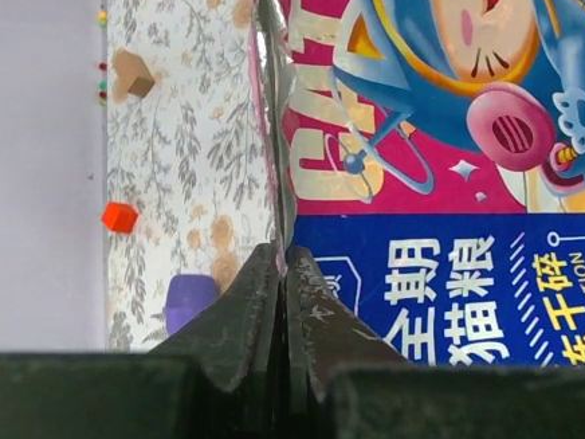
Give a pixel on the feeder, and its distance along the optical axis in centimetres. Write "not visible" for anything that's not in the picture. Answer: not visible
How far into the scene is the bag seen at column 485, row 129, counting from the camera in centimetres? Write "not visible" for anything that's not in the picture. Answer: 18.5 cm
